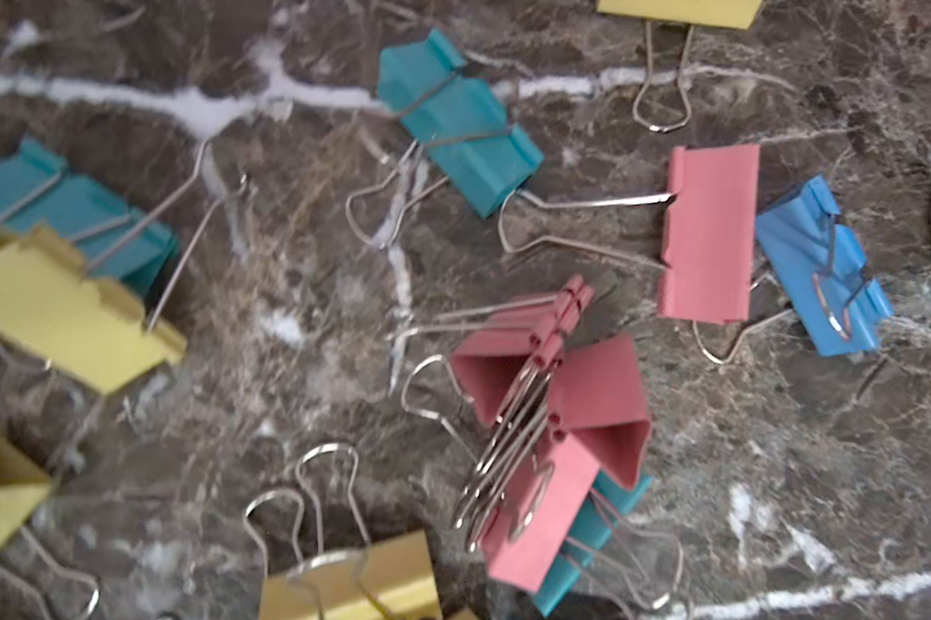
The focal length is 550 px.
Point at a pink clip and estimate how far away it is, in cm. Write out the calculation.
Location: (706, 281)
Edge pixels: (703, 322), (714, 148)
Size in pixels = √((714 − 703)² + (322 − 148)²) = 174 px
Physical size ≈ 5.1 cm
Distance = focal length × physical size / size in pixels = 550 × 5.1 / 174 = 16.1 cm
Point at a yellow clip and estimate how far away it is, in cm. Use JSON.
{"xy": [11, 281], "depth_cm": 12.9}
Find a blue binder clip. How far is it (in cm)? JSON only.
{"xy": [22, 189], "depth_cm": 15.8}
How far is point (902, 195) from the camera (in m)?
0.189
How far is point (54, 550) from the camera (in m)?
0.175
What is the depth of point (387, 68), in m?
0.160
